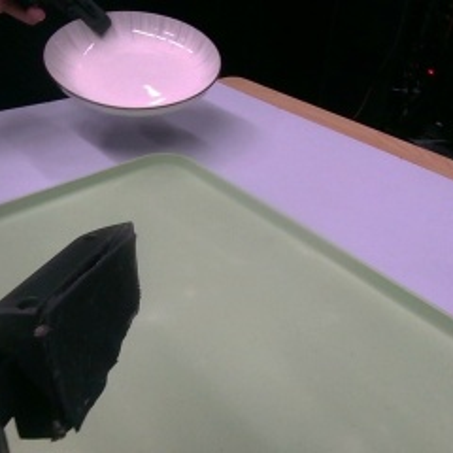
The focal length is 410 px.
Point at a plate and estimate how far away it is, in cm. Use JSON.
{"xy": [133, 61], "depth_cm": 47.7}
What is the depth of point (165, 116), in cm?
54.4
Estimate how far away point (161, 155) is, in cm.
42.8
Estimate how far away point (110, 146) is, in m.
0.46
